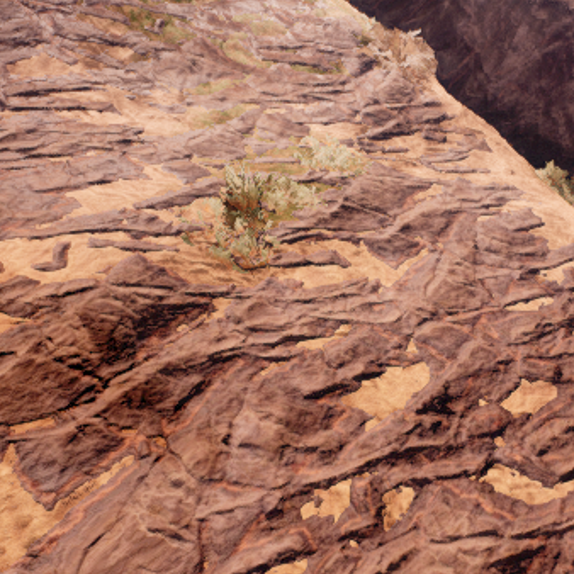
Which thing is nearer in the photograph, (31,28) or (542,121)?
(31,28)

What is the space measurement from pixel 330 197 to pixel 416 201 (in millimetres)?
1027

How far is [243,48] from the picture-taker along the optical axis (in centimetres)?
807

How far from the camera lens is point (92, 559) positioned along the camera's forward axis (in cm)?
313

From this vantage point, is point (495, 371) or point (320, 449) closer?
point (320, 449)

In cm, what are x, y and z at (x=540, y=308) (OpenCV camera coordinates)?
(244, 20, 491)

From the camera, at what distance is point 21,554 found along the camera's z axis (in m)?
3.11

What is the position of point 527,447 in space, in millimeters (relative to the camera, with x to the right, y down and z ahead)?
(1811, 1210, 3776)

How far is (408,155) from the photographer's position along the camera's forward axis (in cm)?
711

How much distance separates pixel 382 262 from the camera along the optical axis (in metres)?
5.21

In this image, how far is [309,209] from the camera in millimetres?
5700

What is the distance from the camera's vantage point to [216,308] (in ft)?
14.8

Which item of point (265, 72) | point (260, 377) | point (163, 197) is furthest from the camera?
point (265, 72)

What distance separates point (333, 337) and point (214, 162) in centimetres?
260

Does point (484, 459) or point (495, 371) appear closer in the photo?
point (484, 459)

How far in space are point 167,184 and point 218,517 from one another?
3.31 metres

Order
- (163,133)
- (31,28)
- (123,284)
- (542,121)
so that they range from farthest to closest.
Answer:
(542,121), (31,28), (163,133), (123,284)

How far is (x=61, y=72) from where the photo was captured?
21.8 feet

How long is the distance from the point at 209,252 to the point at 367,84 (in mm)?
4667

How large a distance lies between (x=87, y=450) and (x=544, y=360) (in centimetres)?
358

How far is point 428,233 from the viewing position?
18.6ft

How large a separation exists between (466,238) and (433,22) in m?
7.03

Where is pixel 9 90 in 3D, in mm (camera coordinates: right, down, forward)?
(-2747, -1953, 6303)
